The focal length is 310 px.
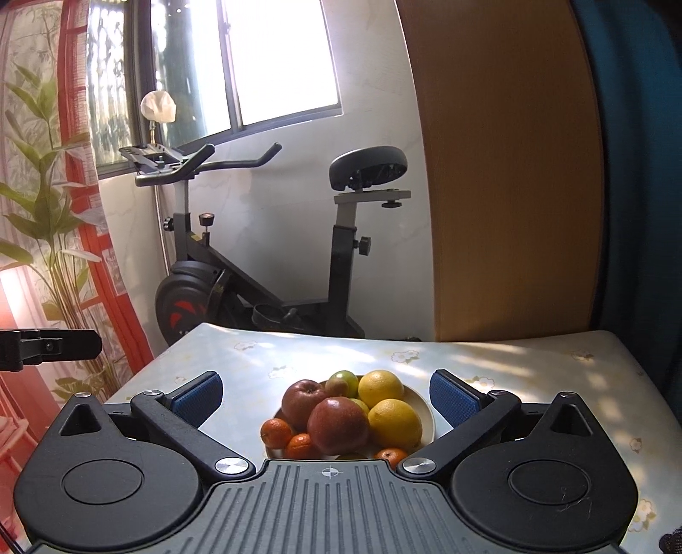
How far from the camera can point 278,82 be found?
3.595 ft

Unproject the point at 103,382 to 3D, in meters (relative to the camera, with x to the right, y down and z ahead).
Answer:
(-0.643, 0.241, 0.728)

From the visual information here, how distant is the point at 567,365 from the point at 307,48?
134.4 centimetres

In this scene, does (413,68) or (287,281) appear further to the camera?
(287,281)

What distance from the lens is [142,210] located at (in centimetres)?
121.3

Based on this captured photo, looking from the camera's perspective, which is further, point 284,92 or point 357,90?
point 284,92

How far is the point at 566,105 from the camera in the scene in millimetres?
314

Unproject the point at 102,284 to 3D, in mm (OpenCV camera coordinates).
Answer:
(-648, -40, 751)

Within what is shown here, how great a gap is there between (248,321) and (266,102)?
2.992 feet

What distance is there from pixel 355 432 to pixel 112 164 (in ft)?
4.971

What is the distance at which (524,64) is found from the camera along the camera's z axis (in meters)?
0.309

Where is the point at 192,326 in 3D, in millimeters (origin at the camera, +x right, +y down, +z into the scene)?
(-520, 106, 1145)

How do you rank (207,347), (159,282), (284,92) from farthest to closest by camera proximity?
1. (159,282)
2. (284,92)
3. (207,347)

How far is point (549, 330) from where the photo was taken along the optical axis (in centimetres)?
47.3

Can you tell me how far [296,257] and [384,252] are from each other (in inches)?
13.65

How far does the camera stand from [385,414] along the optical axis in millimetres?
313

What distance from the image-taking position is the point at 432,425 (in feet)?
1.042

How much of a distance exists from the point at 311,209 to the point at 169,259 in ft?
2.357

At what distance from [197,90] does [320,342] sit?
1.388m

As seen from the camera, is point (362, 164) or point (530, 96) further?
point (362, 164)

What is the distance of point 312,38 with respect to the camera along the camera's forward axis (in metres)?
0.961

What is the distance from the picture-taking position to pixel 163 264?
1339 millimetres

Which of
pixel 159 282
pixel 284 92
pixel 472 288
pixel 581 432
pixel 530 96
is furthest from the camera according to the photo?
pixel 159 282
